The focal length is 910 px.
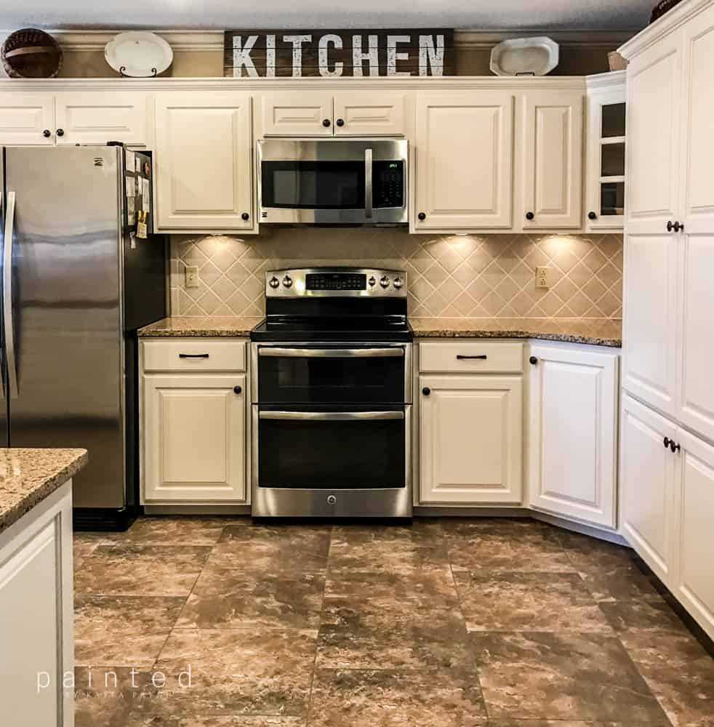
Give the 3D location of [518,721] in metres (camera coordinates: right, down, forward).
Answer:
(0.43, 0.96, 2.45)

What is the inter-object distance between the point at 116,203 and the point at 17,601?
8.54 feet

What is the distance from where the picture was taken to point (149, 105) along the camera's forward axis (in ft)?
14.3

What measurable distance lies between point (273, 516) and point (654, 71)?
2.46 meters

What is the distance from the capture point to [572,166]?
14.2 feet

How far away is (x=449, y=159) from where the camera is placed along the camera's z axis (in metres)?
4.34

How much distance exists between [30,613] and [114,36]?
366cm

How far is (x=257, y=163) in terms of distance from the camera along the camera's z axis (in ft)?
14.1

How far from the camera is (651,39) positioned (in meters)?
3.25

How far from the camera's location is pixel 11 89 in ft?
14.4

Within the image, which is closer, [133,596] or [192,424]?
[133,596]

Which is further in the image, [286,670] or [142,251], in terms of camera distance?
[142,251]

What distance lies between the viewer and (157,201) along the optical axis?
4.41m

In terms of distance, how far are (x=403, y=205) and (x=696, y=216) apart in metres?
1.73

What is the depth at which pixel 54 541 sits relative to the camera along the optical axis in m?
1.80

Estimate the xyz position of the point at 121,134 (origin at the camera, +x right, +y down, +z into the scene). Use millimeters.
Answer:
(-1133, -1101, 4387)

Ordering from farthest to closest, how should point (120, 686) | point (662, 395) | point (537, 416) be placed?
point (537, 416)
point (662, 395)
point (120, 686)

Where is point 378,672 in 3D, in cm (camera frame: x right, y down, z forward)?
(6, 92, 273)

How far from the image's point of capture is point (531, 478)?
4.22 meters

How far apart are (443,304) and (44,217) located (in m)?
2.00

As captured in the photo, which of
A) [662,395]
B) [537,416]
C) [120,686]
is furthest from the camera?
[537,416]

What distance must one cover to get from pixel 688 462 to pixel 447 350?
4.84 feet

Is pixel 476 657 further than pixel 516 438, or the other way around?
pixel 516 438
